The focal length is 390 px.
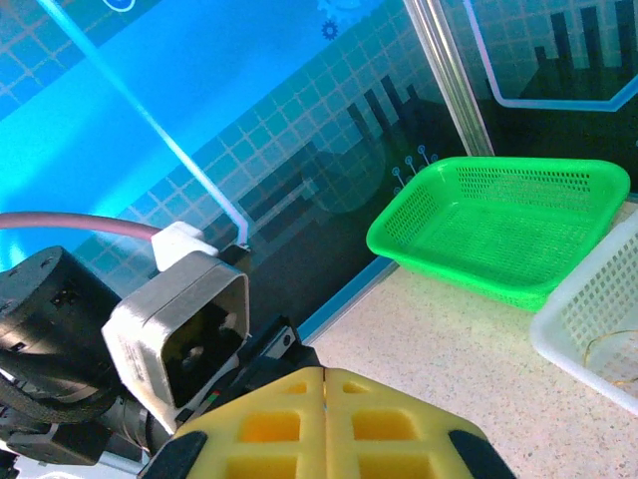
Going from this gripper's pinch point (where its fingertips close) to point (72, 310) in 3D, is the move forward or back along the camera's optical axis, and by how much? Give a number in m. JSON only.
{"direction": "forward", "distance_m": 0.085}

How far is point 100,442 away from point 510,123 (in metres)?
0.81

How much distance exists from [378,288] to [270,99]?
40.6 cm

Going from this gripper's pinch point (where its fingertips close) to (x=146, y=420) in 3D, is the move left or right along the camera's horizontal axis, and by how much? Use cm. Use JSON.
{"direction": "left", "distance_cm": 8.9}

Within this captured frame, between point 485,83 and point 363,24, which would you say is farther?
point 485,83

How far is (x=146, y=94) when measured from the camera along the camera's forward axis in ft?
1.91

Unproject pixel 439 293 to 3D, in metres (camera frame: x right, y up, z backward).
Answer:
(0.209, -0.088, -0.686)

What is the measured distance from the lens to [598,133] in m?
0.61

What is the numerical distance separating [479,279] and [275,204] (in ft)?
1.24

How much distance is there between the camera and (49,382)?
17.7 cm

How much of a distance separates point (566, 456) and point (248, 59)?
2.250 feet

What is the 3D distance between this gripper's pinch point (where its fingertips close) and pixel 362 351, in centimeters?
61.8

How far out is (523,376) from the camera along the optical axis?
20.10 inches

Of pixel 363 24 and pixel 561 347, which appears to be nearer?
pixel 561 347

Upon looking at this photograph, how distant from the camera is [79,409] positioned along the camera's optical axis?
193 mm

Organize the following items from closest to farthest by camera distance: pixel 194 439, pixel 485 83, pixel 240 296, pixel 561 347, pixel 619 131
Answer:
pixel 194 439
pixel 240 296
pixel 561 347
pixel 619 131
pixel 485 83

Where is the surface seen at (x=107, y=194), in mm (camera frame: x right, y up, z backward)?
(-333, 77, -606)

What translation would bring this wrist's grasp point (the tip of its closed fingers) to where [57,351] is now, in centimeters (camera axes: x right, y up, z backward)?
(-12.0, -1.4, -8.1)

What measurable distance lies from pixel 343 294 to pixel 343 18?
20.57 inches

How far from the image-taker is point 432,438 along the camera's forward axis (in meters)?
0.06

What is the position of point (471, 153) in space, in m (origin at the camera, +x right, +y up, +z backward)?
(0.336, 0.201, -0.868)

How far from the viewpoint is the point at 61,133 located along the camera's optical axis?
1.821 feet

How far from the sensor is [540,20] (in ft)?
1.85

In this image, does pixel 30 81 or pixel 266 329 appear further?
pixel 30 81

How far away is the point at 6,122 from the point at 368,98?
56.6 centimetres

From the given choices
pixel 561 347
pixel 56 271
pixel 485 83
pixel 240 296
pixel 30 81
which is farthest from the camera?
pixel 485 83

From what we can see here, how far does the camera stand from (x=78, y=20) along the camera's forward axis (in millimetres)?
520
